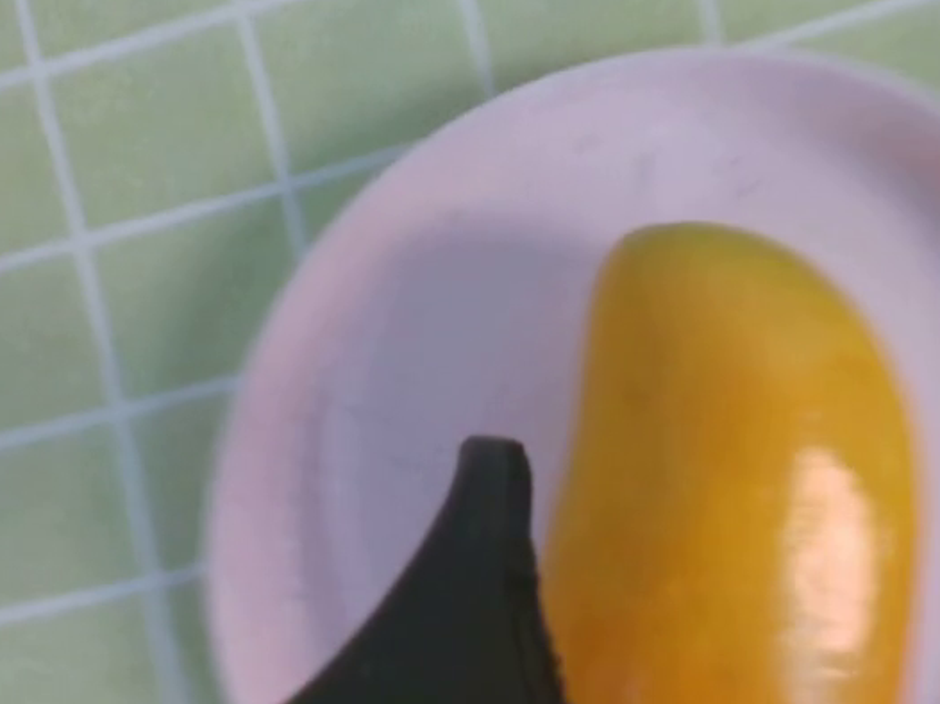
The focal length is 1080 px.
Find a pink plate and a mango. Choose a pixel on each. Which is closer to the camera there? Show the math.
Pink plate: pixel (426, 329), depth ≈ 23.4 cm
Mango: pixel (731, 553), depth ≈ 16.7 cm
Compare the depths: 16.7 < 23.4
Closer to the camera: mango
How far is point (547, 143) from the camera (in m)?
0.226
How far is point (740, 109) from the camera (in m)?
0.220
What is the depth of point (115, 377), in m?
0.245
